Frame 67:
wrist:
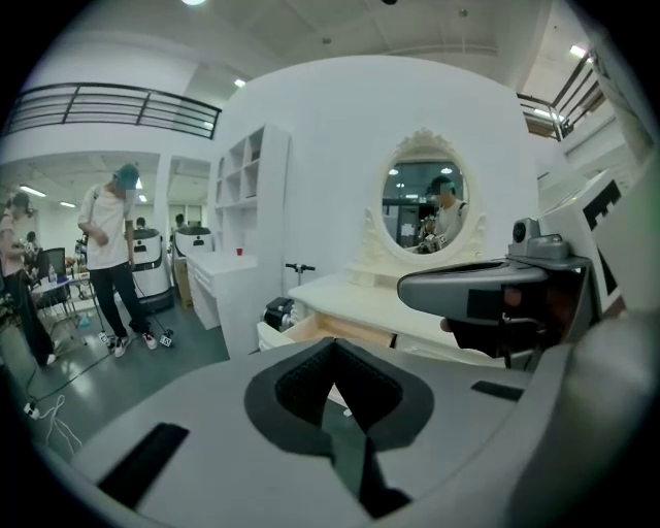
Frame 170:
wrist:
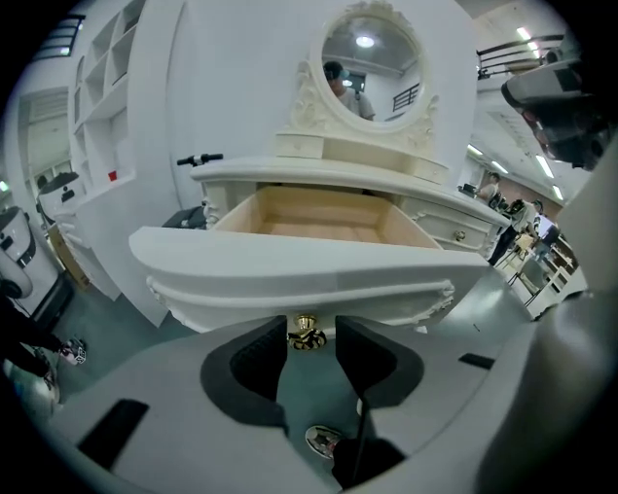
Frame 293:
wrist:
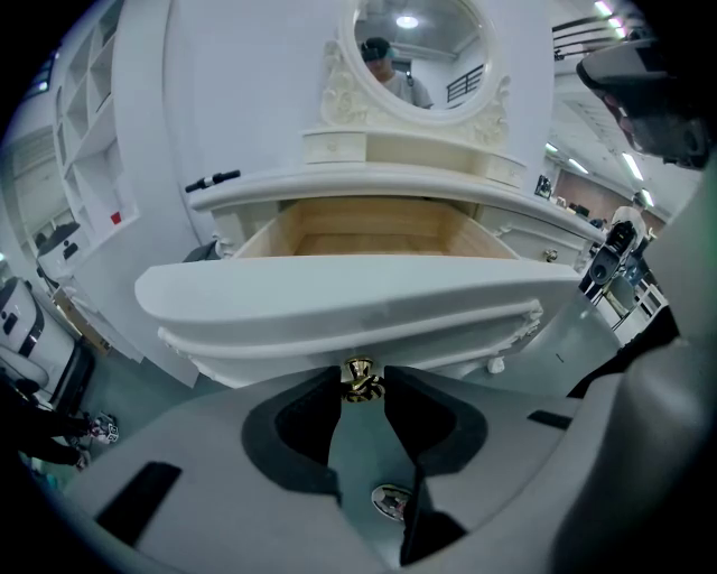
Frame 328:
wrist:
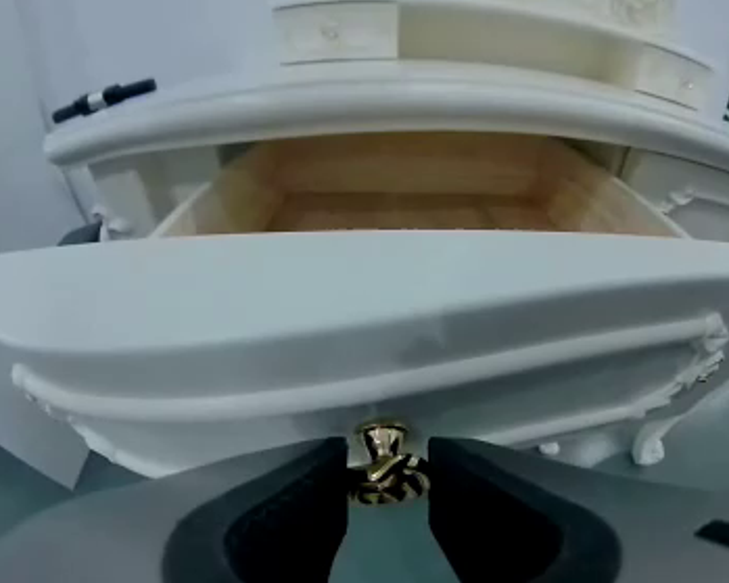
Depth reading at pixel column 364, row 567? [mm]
513mm
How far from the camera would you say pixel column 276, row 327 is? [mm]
83mm
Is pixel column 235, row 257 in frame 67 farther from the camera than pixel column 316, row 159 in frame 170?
yep
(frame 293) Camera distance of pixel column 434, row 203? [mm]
281mm
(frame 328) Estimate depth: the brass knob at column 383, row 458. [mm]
95mm
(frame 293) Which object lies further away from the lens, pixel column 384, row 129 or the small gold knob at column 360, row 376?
pixel column 384, row 129
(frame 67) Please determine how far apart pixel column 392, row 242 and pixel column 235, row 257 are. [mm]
1371mm
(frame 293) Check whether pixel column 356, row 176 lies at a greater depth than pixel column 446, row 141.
nope
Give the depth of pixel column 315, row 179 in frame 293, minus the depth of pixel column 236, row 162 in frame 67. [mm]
-1160mm
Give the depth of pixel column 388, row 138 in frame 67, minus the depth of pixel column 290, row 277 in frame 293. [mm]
657mm
